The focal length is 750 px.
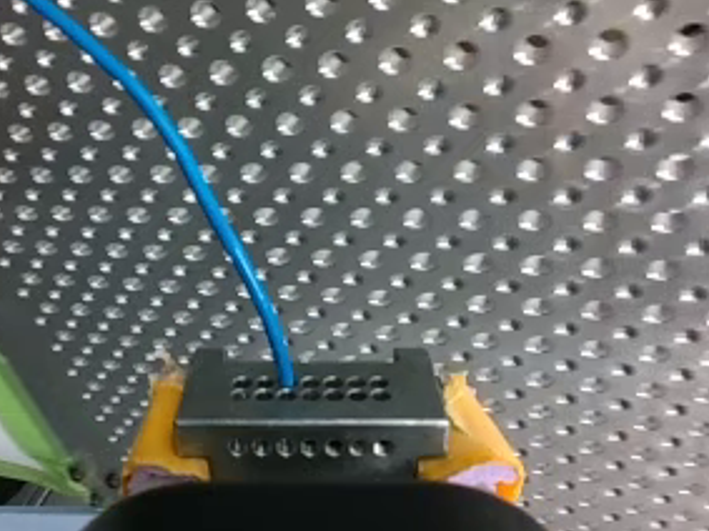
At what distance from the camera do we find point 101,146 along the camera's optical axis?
293 mm

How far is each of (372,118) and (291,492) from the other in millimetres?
178

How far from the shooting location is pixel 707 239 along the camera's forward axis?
9.77 inches

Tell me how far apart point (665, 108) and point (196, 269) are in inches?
7.52

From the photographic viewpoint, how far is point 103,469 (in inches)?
18.82

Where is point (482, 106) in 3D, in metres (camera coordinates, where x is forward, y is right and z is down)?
(0.239, 0.039, -0.049)

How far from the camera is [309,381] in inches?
5.16

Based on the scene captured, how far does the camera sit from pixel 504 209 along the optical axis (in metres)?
0.26

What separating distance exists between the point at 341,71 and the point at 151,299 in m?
0.16

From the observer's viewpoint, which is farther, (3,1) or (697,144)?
(3,1)

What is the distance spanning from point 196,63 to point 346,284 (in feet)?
0.34

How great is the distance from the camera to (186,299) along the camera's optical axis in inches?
13.39

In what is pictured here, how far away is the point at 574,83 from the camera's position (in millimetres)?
228

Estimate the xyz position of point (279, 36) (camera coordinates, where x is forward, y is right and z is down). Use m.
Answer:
(0.242, -0.024, -0.073)

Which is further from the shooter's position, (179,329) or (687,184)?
(179,329)

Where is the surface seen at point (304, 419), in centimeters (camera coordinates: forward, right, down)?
(12.0, -0.8, 2.5)

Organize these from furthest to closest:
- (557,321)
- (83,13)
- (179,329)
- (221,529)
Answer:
(179,329), (557,321), (83,13), (221,529)

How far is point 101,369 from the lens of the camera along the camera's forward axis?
0.40 m

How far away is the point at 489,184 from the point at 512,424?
0.417 feet

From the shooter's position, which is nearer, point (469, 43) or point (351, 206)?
point (469, 43)

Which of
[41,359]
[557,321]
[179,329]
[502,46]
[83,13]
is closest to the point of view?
[502,46]

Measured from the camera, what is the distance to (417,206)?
0.27 metres

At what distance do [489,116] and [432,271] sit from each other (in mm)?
69
